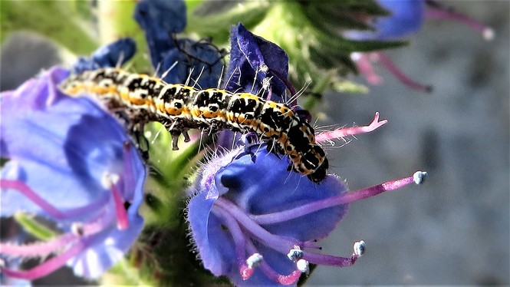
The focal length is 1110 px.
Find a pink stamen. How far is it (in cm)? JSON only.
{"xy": [332, 201], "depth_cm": 8.1}
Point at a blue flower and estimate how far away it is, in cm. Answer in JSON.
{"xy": [107, 56], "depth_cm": 9.7}
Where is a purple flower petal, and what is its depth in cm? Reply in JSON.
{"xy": [256, 64], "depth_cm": 8.2}
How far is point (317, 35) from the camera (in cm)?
9.2
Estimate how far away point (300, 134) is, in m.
0.08
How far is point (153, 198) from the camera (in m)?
0.09
